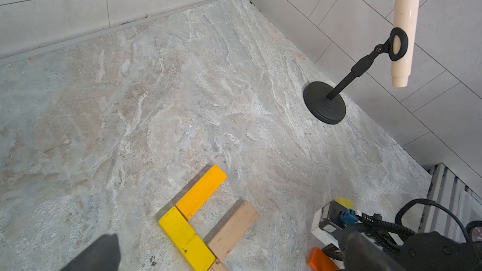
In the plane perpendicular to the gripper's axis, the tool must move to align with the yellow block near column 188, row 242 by 59 millimetres left and 216 millimetres down.
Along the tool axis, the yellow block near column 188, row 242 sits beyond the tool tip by 150 millimetres.
